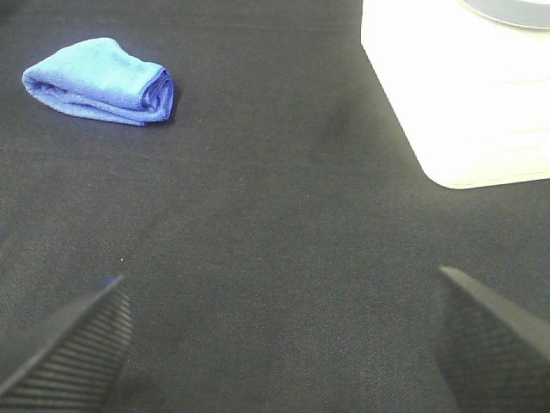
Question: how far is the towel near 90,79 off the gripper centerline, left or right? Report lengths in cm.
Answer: Roughly 19.8 centimetres to the left for the towel near 90,79.

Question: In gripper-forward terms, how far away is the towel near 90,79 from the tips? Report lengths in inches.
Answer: Approximately 15.7 inches.

